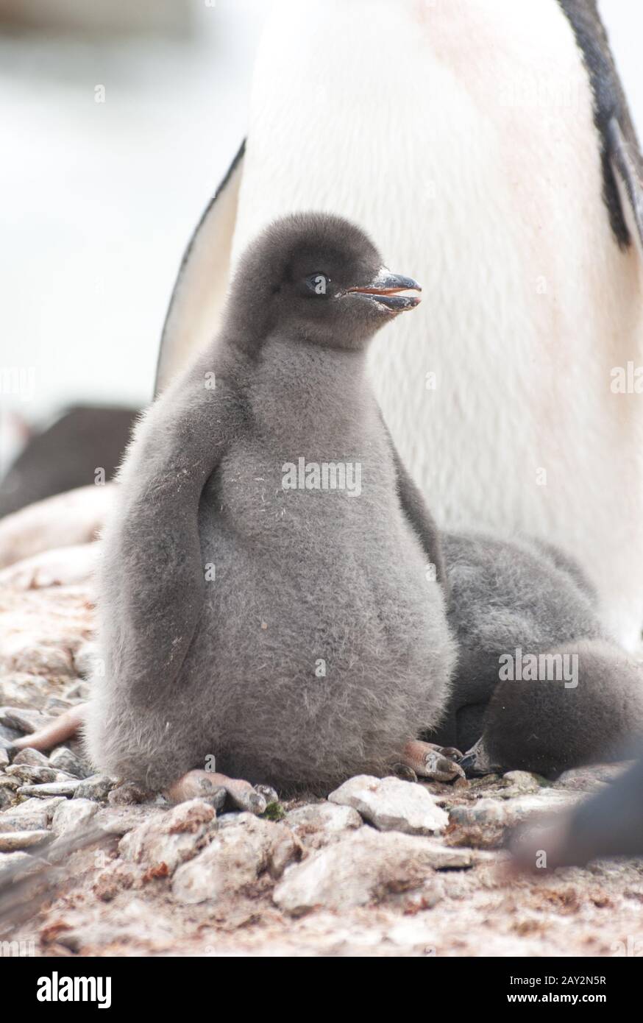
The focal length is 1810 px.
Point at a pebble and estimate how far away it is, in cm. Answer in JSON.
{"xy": [363, 870], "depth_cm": 86.6}
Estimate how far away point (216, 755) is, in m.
0.97
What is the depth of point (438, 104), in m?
1.31
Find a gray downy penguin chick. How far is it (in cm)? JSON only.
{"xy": [274, 545], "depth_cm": 96.9}
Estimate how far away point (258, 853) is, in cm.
88.5
